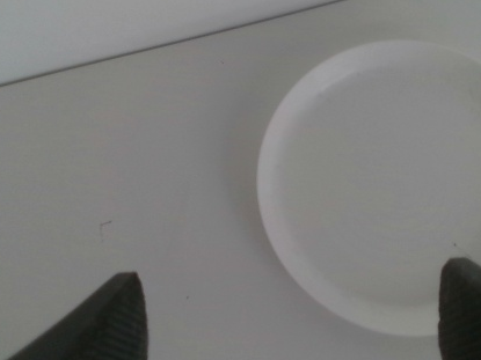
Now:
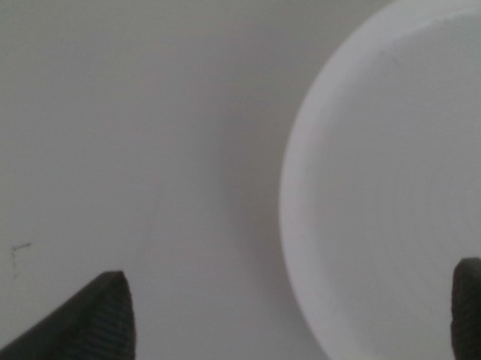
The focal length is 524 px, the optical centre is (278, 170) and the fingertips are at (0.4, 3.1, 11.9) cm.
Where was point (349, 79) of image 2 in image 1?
[299, 111]
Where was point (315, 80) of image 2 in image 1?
[276, 113]
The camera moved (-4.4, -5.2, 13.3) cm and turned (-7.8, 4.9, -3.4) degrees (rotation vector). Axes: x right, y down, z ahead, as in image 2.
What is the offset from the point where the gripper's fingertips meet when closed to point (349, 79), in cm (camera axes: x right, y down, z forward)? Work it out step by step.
Same point in image 1: (299, 111)
Lens distortion: small
With the camera's turn undone = (299, 111) rotated by (7.8, -4.9, 3.4) degrees = (260, 37)
Shift in x = 260 − 349 = -89 px
Pixels from centre = 260 − 278 = -18 px
Depth = (focal length × move right − pixels from centre × move ahead) ÷ shift = (524 × (-4.4) − (-18) × 13.3) ÷ (-89) = (-2305.6 − (-239.4)) ÷ (-89) = -2066.2 ÷ (-89) = 23.2 cm
Right of the camera = (x − centre x) × depth ÷ focal length = (349 − 278) × 23.2 ÷ 524 = 3.1 cm
Down from the camera = (y − centre y) × depth ÷ focal length = (79 − 170) × 23.2 ÷ 524 = -4.0 cm
Offset = (right, down, depth) − fingertips = (3.1, -4.0, 23.2) − (0.4, 3.1, 11.9) = (2.7, -7.1, 11.3) cm
Is that point where the fingertips would close? no
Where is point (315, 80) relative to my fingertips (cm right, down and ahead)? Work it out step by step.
Same point in image 1: (276, 113)
Lens distortion: small
With the camera's turn undone = (276, 113) rotated by (7.8, -4.9, 3.4) degrees = (236, 38)
Shift in x = 236 − 315 = -79 px
Pixels from centre = 236 − 278 = -42 px
Depth = (focal length × move right − pixels from centre × move ahead) ÷ shift = (524 × (-4.4) − (-42) × 13.3) ÷ (-79) = (-2305.6 − (-558.6)) ÷ (-79) = -1747 ÷ (-79) = 22.1 cm
Right of the camera = (x − centre x) × depth ÷ focal length = (315 − 278) × 22.1 ÷ 524 = 1.6 cm
Down from the camera = (y − centre y) × depth ÷ focal length = (80 − 170) × 22.1 ÷ 524 = -3.8 cm
Offset = (right, down, depth) − fingertips = (1.6, -3.8, 22.1) − (0.4, 3.1, 11.9) = (1.2, -6.9, 10.2) cm
Is that point where the fingertips would close? no
